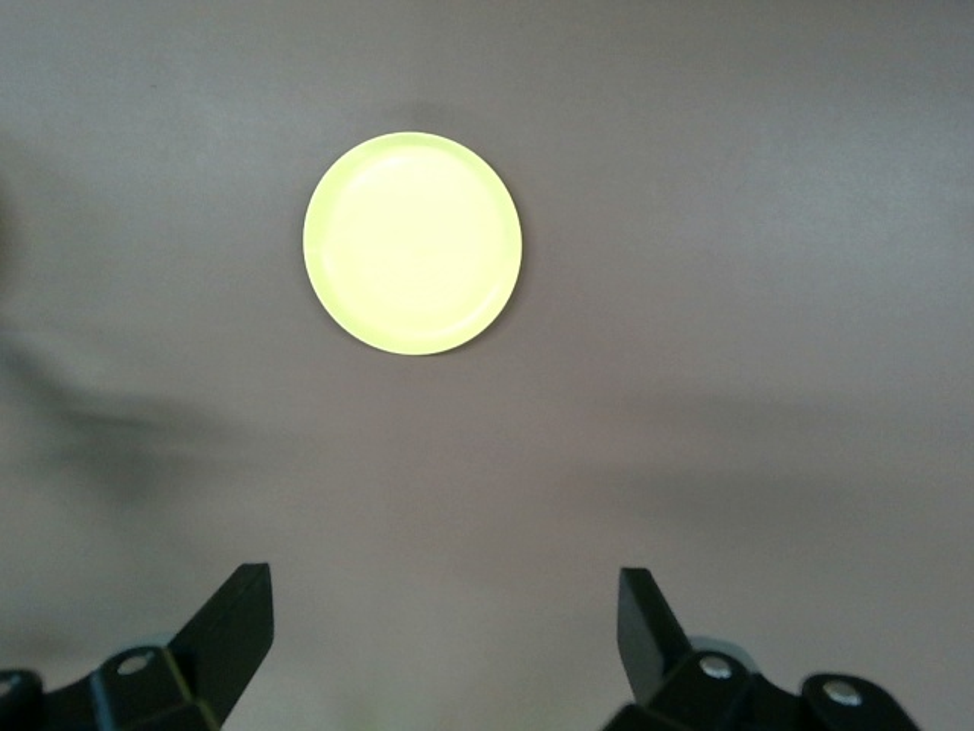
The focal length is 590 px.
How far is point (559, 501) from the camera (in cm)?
55.9
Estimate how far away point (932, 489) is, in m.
0.55
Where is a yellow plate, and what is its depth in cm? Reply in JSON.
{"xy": [413, 244], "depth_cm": 50.8}
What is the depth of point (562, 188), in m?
0.50
